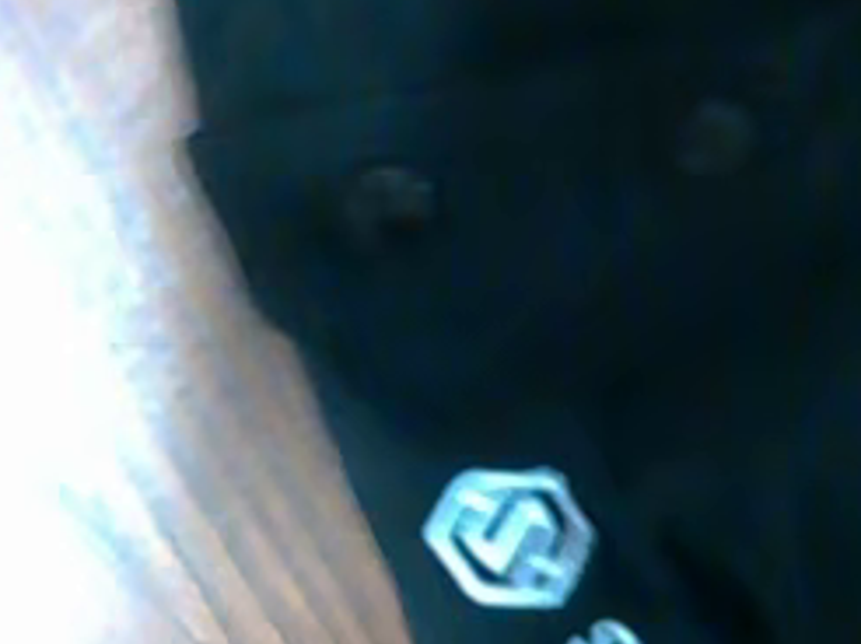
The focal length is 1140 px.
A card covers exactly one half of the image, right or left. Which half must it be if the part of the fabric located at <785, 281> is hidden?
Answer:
Right
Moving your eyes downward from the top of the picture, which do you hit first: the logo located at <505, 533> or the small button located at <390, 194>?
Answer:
The small button
